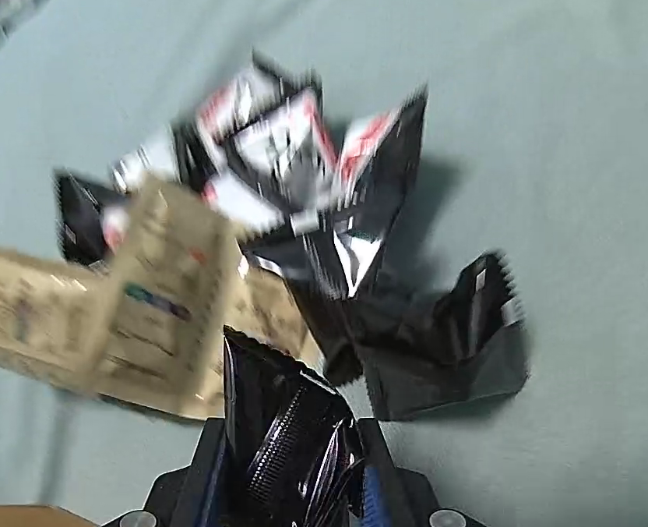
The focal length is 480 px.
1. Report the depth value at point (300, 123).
Approx. 17.9 cm.
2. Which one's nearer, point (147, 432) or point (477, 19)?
Point (147, 432).
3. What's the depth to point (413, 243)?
Approx. 19.4 cm.
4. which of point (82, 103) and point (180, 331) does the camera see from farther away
Point (82, 103).
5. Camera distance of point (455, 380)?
Approx. 13.7 cm.
